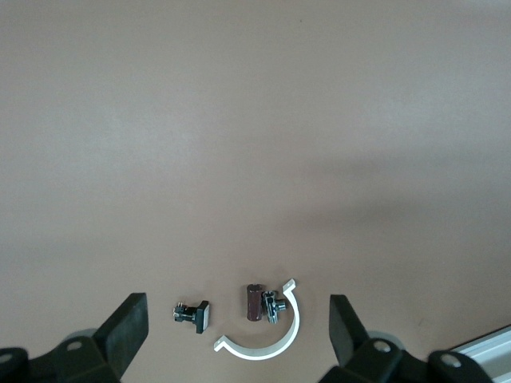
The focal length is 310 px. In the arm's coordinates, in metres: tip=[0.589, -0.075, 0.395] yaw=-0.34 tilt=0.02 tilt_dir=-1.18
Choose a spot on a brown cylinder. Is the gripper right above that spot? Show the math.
Brown cylinder: at (254, 290)
Where the gripper would land: (249, 205)
Error right in the image ≈ 0.007 m
Error up in the image ≈ -0.155 m
Image right, in the arm's axes = (cos(yaw), sin(yaw)) = (cos(-0.34), sin(-0.34)) = (0.943, -0.333)
Image up, in the arm's axes = (-sin(yaw), cos(yaw)) = (0.333, 0.943)
Move = error right * image right + error up * image up = 0.007 * (0.943, -0.333) + (-0.155) * (0.333, 0.943) = (-0.045, -0.148) m
Target = tip + move = (0.589, -0.075) + (-0.045, -0.148) = (0.544, -0.223) m
Distance to move = sqrt((-0.045)^2 + (-0.148)^2) = 0.155 m
Lined up (within 0.02 m)? 0.155 >= 0.02, so no
